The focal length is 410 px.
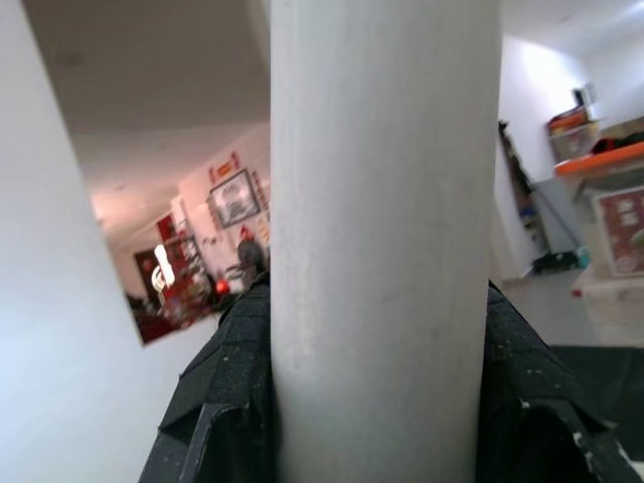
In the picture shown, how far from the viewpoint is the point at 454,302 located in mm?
58

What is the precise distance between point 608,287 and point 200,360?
41.59 inches

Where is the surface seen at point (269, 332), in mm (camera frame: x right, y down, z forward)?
(-9, 16, 70)

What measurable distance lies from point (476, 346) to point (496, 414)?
1.0 cm

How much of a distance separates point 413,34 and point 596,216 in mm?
1022

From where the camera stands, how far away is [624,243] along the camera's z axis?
86.6 centimetres

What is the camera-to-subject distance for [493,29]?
5.9cm

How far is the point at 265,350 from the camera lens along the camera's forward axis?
0.066m

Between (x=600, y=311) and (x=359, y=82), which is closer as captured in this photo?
(x=359, y=82)

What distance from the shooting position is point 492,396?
0.201 ft

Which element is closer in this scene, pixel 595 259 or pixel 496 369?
pixel 496 369

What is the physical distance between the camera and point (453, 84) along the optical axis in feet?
0.183

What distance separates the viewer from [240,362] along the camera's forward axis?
0.207 feet

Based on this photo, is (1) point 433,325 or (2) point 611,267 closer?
(1) point 433,325

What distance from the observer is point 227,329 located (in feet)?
0.236

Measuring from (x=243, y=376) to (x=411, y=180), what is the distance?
0.037 m

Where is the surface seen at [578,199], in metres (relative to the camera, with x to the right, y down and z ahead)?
(0.569, -0.083, 0.907)

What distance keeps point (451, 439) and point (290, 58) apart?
2.45 inches

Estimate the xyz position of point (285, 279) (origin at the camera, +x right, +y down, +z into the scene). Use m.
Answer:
(-0.006, 0.006, 0.062)

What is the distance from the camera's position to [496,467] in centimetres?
6.1
